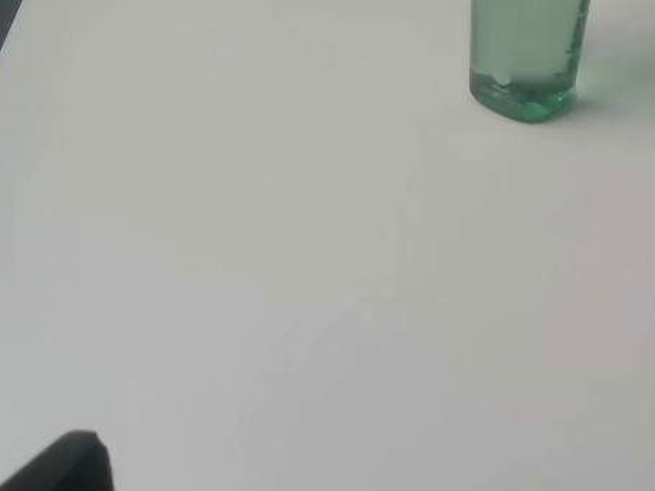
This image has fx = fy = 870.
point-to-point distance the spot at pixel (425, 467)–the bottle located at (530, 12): 24.9 centimeters
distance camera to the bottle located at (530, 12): 47.3 centimeters
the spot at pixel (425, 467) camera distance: 39.6 centimeters
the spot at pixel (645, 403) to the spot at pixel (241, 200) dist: 24.3 centimeters
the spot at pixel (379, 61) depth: 57.2 centimeters
